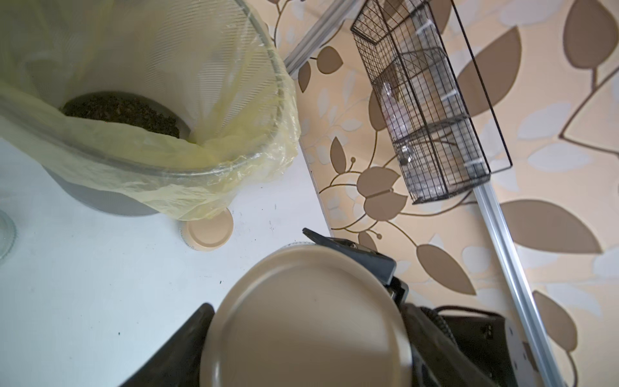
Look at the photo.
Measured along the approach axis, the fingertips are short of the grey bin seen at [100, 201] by 23.9cm.
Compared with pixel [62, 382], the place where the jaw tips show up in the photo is higher.
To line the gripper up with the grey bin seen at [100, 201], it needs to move 33.1cm to the left.
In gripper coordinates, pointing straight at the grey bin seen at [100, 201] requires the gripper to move down.
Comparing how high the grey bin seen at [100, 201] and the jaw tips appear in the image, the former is higher.
